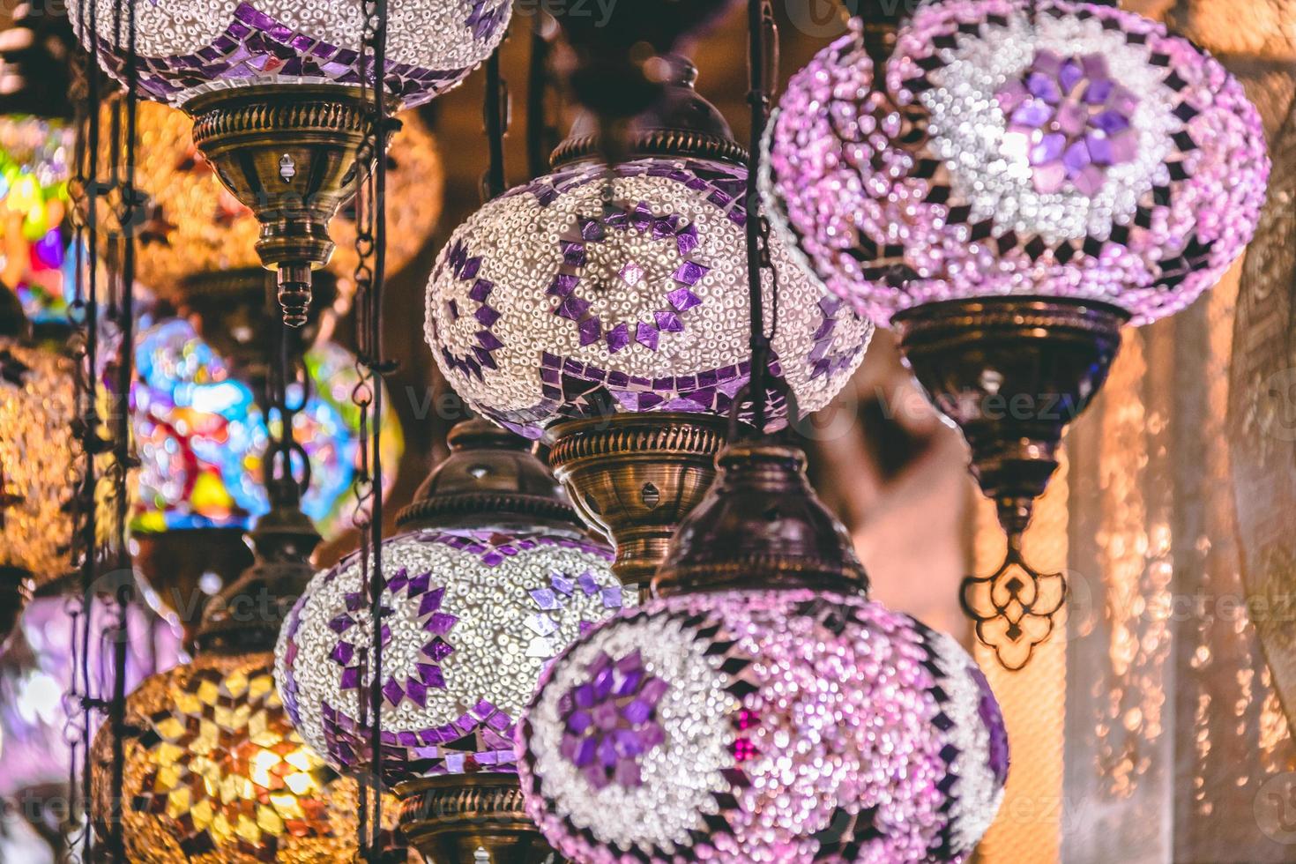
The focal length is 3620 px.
Query: Which is nearer to us in this shot, point [445, 739] or the brass lamp base @ [1011, 427]?
Result: the brass lamp base @ [1011, 427]
Query: Give me the depth of the purple mosaic lamp globe @ [629, 317].
Result: approximately 1.38m
Query: How much is the distance from the brass lamp base @ [1011, 427] to the purple mosaic lamp globe @ [629, 317]?
Result: approximately 0.21m
